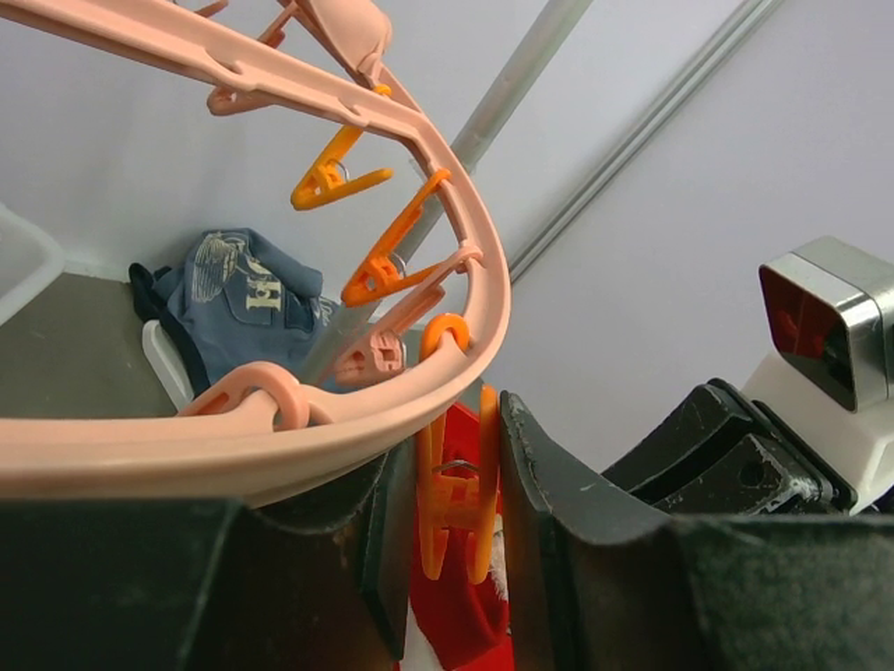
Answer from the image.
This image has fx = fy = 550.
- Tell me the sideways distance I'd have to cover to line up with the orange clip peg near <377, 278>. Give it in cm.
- 3.0 centimeters to the left
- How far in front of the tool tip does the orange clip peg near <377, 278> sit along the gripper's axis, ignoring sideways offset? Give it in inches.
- 2.6 inches
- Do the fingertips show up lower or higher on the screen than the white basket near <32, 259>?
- lower
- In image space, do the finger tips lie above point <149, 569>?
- yes
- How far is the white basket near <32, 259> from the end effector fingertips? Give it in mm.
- 434 millimeters
